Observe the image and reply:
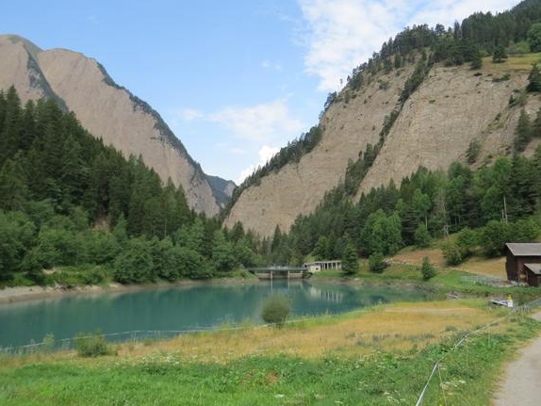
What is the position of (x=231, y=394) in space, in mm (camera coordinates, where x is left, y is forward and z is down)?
(1162, 12535, 5651)

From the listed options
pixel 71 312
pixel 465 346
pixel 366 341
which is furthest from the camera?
pixel 71 312

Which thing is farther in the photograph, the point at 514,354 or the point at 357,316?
the point at 357,316

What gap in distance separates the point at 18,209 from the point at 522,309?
249 ft

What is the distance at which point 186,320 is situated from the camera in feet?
163

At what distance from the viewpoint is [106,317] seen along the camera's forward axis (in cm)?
4909

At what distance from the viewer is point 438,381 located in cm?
1248

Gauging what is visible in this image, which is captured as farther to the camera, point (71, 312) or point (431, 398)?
point (71, 312)

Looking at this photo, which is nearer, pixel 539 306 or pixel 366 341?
pixel 366 341

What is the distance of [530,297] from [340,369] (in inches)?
1741

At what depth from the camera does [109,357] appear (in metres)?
23.8

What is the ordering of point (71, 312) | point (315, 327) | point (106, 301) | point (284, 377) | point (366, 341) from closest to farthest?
point (284, 377) < point (366, 341) < point (315, 327) < point (71, 312) < point (106, 301)

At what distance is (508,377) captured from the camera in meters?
14.6

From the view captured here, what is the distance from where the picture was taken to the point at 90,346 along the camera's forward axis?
80.5ft

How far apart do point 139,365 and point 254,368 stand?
16.4 feet

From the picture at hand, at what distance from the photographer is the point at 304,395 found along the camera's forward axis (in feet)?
39.1

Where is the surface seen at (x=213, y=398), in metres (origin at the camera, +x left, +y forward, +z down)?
(1.60, 11.83, 5.47)

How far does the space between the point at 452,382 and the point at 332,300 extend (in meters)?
63.6

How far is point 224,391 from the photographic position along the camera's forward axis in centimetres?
1305

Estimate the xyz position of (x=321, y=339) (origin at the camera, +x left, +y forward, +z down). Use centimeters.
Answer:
(-342, 2845, 912)

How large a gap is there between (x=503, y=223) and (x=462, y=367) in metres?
73.4

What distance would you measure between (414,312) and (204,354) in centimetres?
2817

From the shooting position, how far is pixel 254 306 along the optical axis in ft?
215
